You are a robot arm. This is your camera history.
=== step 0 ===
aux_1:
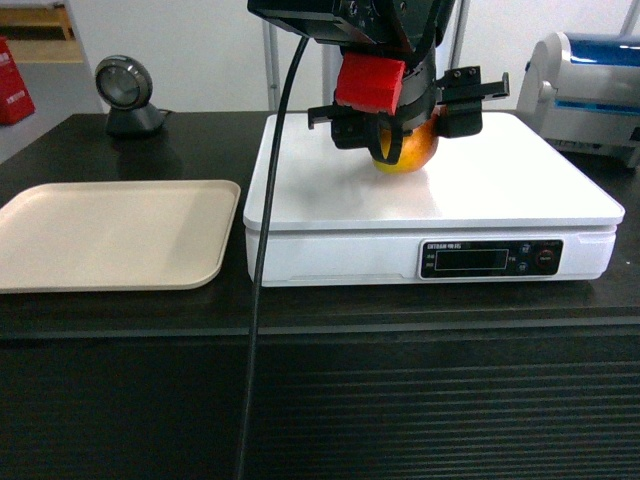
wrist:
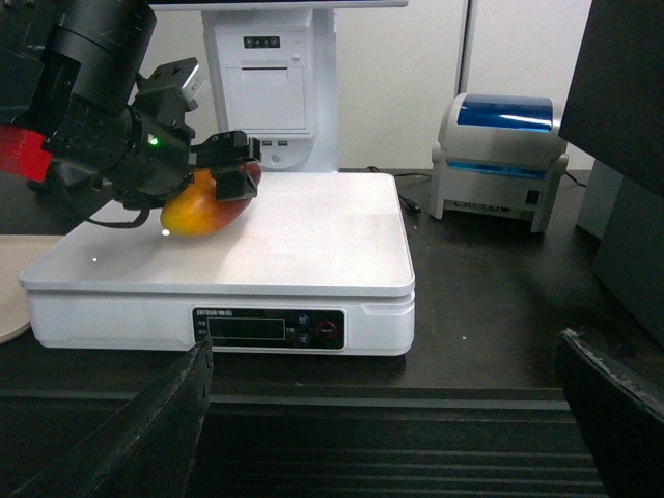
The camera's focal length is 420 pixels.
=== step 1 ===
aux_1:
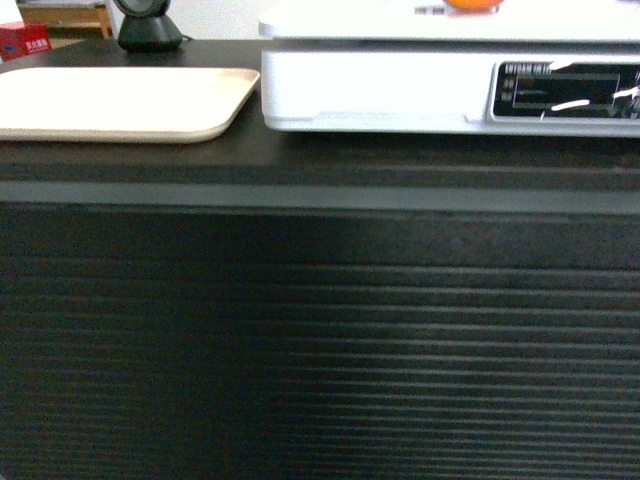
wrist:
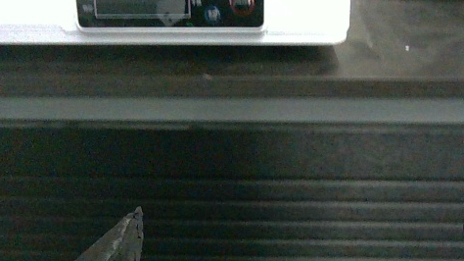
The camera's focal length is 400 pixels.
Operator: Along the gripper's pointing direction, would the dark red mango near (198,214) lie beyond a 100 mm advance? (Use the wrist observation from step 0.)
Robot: Yes.
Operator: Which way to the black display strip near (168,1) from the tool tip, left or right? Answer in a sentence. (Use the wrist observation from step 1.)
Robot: To center on the black display strip near (168,1), the arm must translate left.
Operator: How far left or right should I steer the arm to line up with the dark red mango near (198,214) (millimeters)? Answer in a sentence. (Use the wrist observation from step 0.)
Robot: Measured sideways from the fingers, the position of the dark red mango near (198,214) is 140 mm left.
